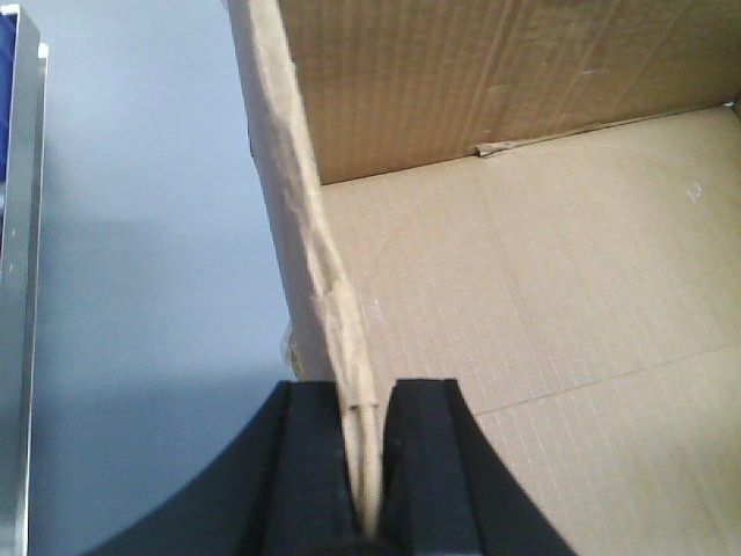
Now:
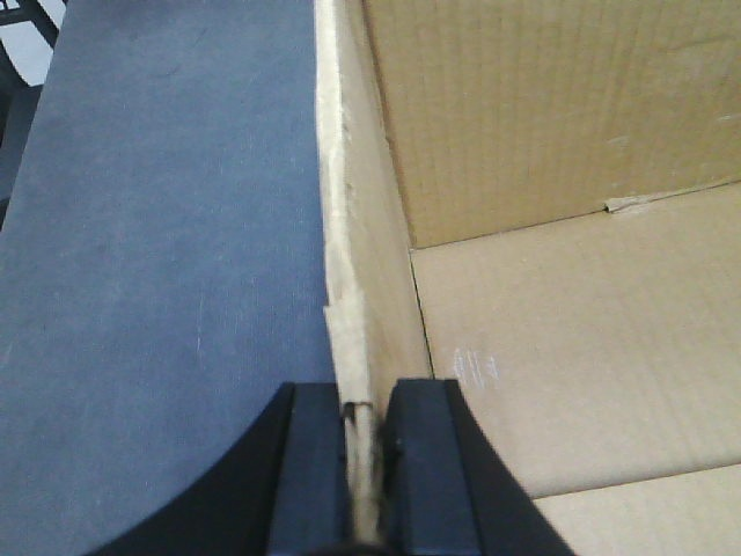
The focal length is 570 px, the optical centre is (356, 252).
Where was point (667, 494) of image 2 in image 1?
[497, 423]
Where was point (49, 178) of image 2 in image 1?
out of view
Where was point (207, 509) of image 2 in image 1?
on the gripper
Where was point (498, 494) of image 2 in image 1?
on the gripper
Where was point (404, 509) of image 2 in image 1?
on the gripper
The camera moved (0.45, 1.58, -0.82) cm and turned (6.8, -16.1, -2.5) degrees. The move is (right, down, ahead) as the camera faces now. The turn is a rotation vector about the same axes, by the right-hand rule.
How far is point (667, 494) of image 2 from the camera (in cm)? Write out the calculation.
Match in image 1: (497, 423)
Lens distortion: small
Without the rotation = (497, 423) rotated by (-6.8, 16.1, 2.5) degrees = (686, 538)
Disparity in y = 538 − 494 = 44 px
Pixels from centre = 538 − 252 = 286 px
Depth = (focal length × move down − pixels from centre × move ahead) ÷ disparity = (570 × 1.58 − 286 × (-0.82)) ÷ 44 = (900.6 − (-234.52)) ÷ 44 = 1135.12 ÷ 44 = 25.8 cm
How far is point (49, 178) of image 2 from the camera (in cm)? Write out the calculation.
Match in image 1: out of view, so can't triangulate
Depth by eye ≈ 62.8 cm
